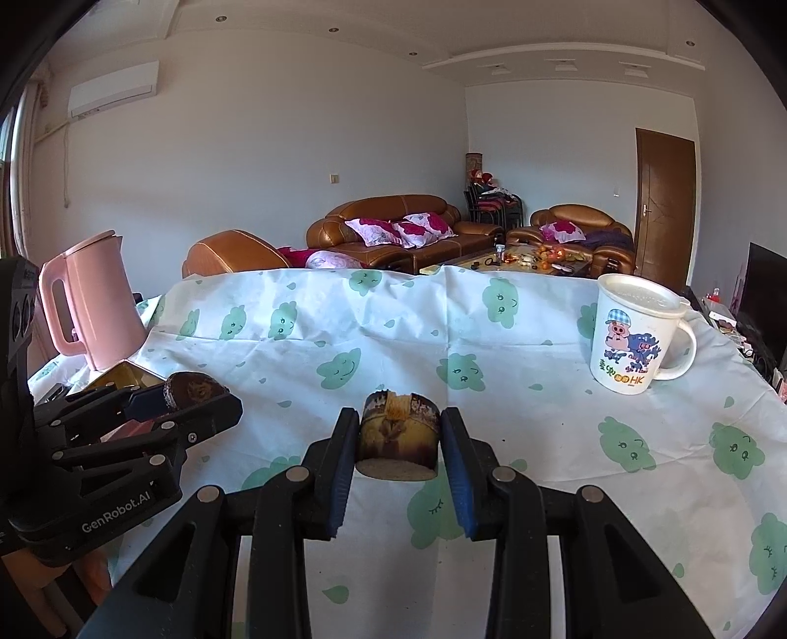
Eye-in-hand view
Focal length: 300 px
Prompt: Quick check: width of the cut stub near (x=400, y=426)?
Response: 0.03 m

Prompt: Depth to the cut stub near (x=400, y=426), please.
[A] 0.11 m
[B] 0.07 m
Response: [A] 0.11 m

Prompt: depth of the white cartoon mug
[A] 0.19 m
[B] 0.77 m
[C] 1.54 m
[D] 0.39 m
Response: [A] 0.19 m

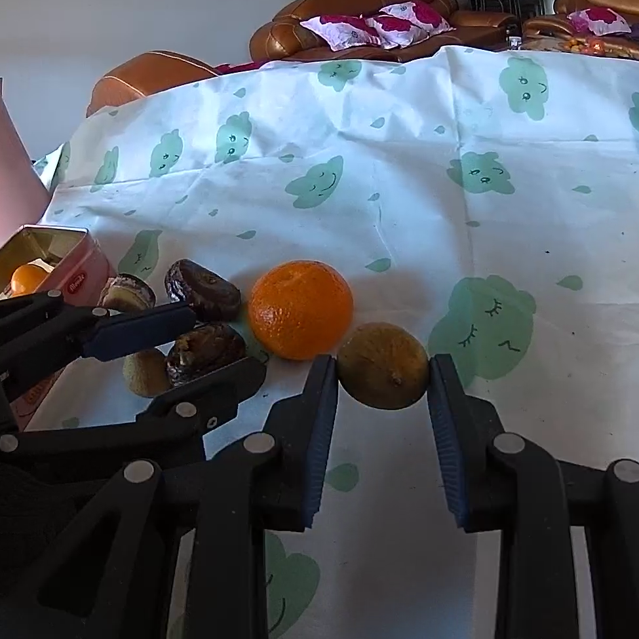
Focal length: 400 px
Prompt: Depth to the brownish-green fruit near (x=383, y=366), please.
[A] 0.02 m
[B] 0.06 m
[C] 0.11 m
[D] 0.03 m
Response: [C] 0.11 m

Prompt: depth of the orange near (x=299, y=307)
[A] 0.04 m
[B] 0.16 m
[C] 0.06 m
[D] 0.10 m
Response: [B] 0.16 m

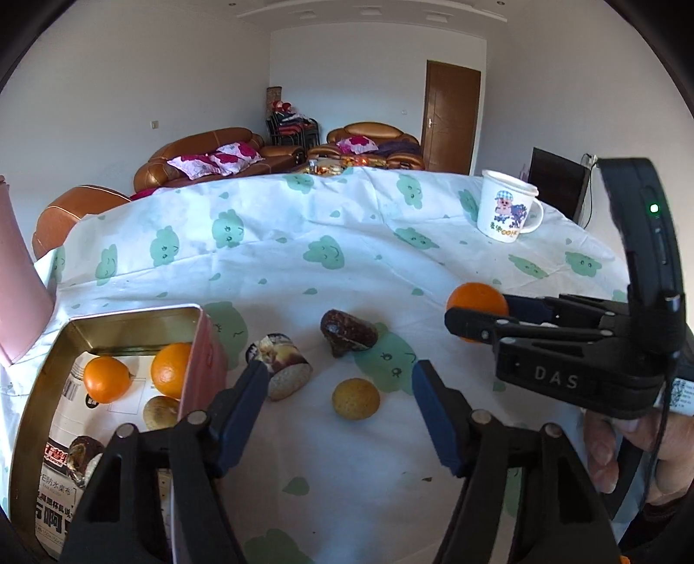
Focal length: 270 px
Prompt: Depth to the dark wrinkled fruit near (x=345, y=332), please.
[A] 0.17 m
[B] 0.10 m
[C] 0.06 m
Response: [A] 0.17 m

